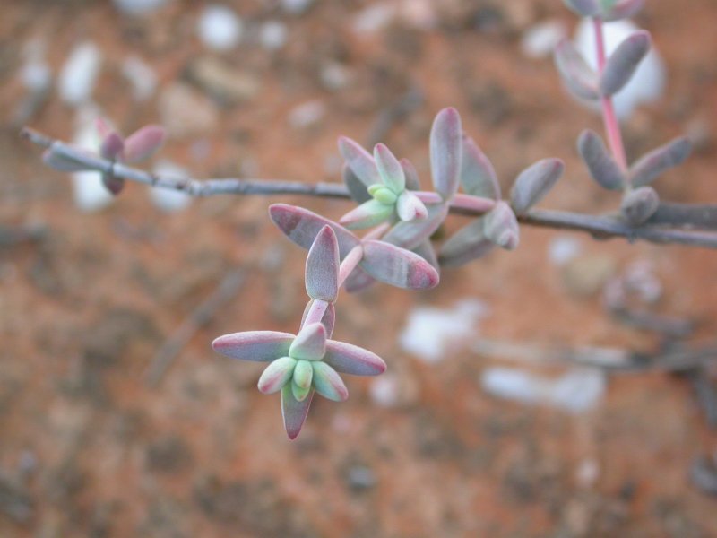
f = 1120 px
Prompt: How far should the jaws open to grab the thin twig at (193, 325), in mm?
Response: About 4 mm.

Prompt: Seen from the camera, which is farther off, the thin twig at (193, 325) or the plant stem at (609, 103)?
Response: The thin twig is the more distant one.

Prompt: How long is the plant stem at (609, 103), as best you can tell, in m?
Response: Roughly 0.021 m.

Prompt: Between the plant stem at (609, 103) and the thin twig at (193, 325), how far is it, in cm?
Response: Around 11.6 cm.

